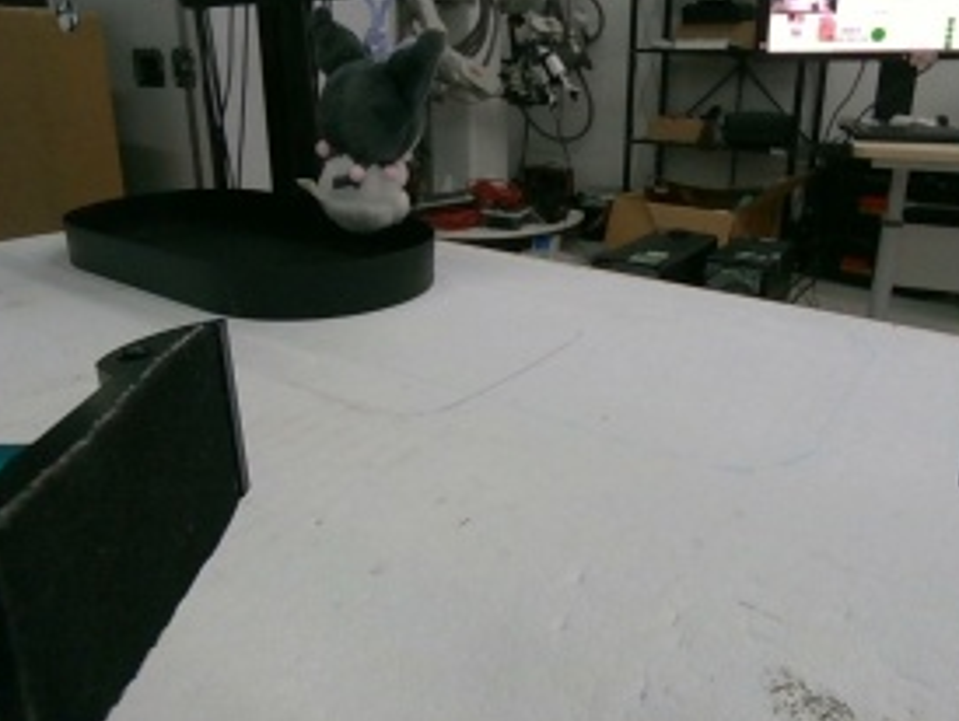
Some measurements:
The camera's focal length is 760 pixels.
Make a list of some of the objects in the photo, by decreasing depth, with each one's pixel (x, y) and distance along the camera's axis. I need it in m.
1. cardboard box: [673, 127]; 3.127 m
2. cardboard box: [733, 33]; 2.970 m
3. cardboard box: [726, 215]; 2.539 m
4. black oval tray: [236, 253]; 0.543 m
5. gray plush toy: [372, 113]; 0.456 m

